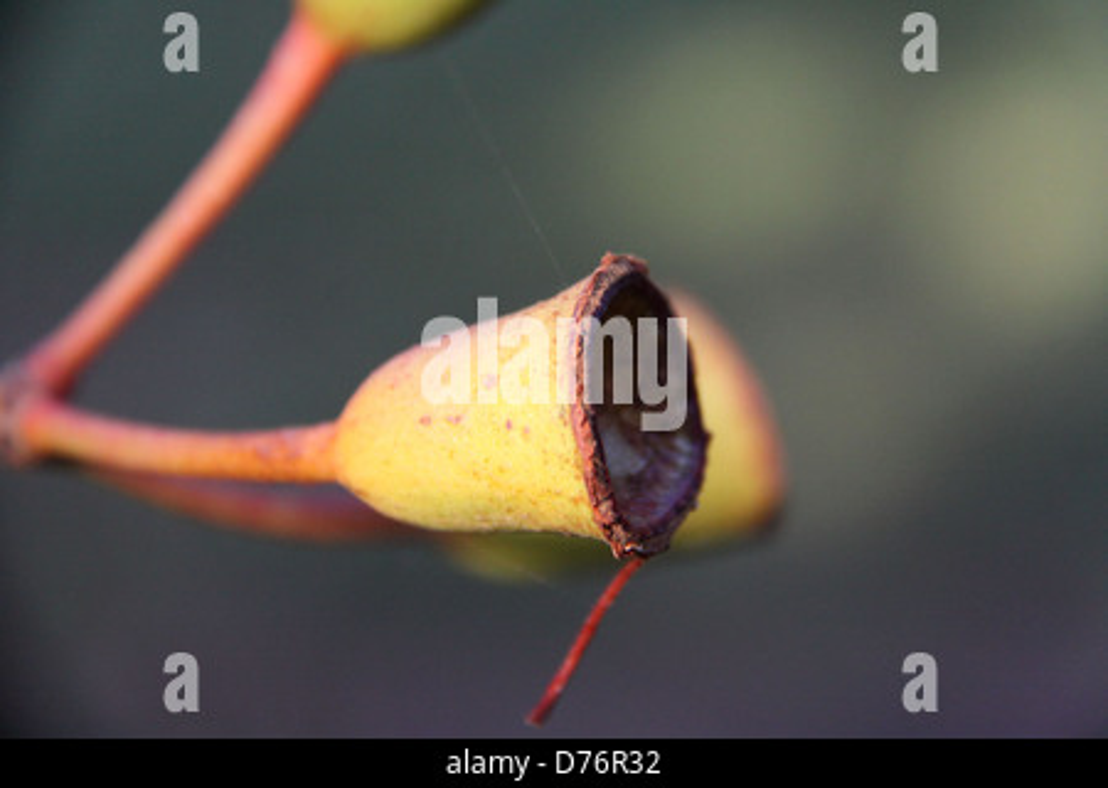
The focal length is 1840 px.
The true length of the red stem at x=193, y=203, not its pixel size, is 2 cm.
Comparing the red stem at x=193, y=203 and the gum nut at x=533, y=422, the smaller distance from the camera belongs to the gum nut.
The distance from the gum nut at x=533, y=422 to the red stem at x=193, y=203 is 3 cm.
